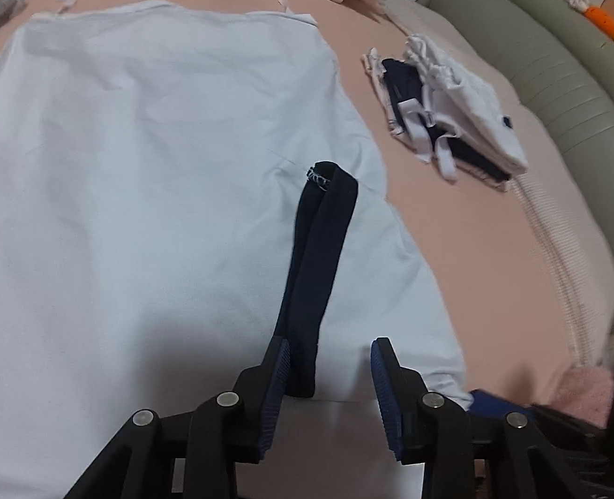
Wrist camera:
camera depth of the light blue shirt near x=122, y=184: 121mm
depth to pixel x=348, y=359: 133mm
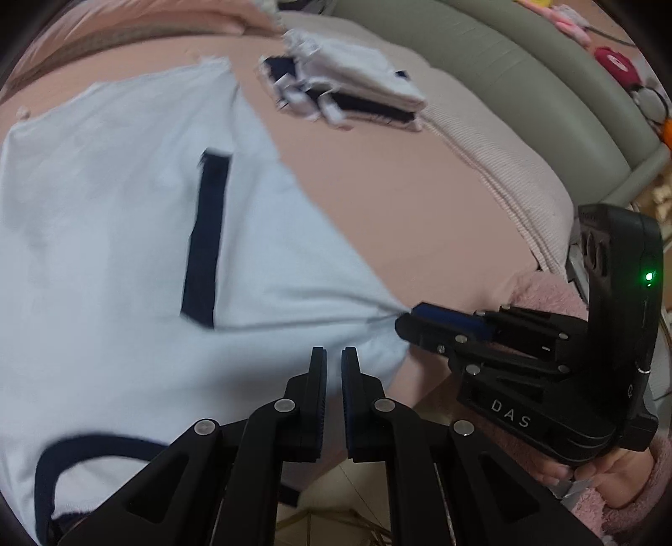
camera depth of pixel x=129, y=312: 111mm
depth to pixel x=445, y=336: 130mm
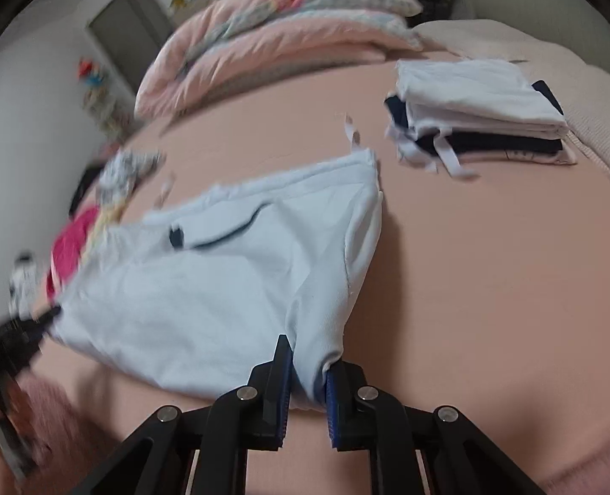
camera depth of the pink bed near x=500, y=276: 163mm
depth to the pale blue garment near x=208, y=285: 214mm
